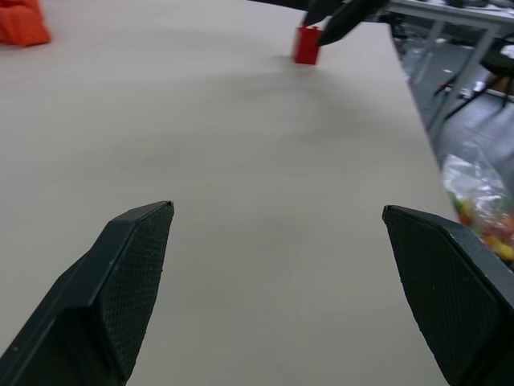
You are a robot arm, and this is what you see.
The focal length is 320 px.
1. would the red cube be more than 2 inches across
(yes/no)
no
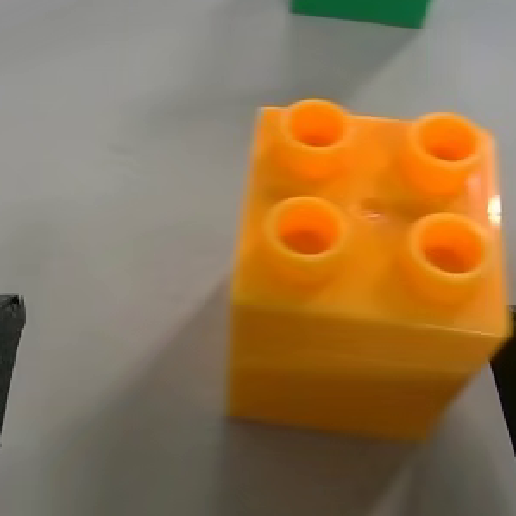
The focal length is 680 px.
2. would the yellow-orange cube be more than 0.8 inches across
(yes/no)
yes
